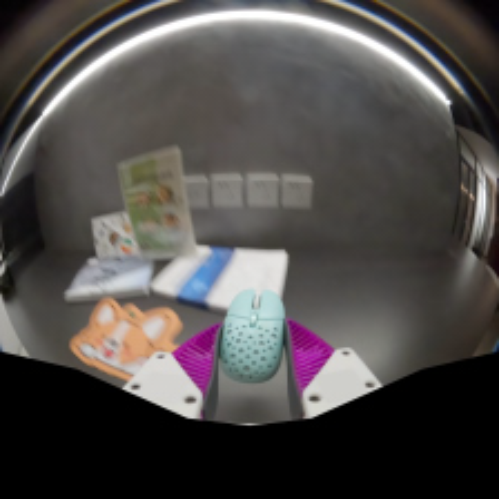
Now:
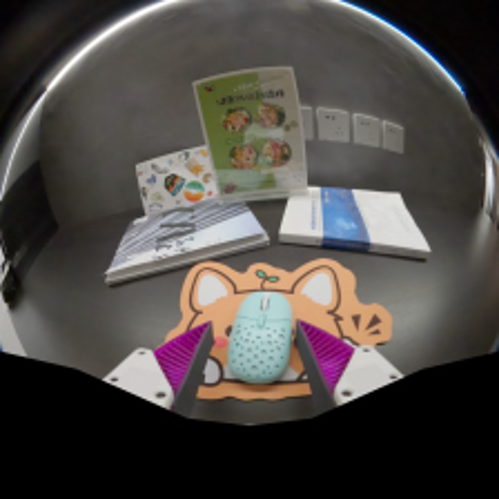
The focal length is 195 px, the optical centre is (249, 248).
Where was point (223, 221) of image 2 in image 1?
[131, 273]
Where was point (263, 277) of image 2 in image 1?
[130, 313]
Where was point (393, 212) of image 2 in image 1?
[261, 274]
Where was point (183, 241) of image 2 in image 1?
[106, 284]
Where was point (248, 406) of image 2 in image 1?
[98, 371]
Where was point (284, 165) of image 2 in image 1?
[176, 233]
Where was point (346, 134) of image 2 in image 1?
[238, 199]
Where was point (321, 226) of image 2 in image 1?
[181, 286]
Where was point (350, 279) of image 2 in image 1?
[175, 326]
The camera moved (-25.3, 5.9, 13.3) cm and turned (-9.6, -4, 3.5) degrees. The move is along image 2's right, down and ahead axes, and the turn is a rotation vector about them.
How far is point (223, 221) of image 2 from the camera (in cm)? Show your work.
In image 1: (131, 273)
Lens distortion: too large to triangulate
Depth by eye: about 38.4 cm
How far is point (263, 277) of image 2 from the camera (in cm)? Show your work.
In image 1: (130, 313)
Lens distortion: too large to triangulate
Depth by eye: about 26.4 cm
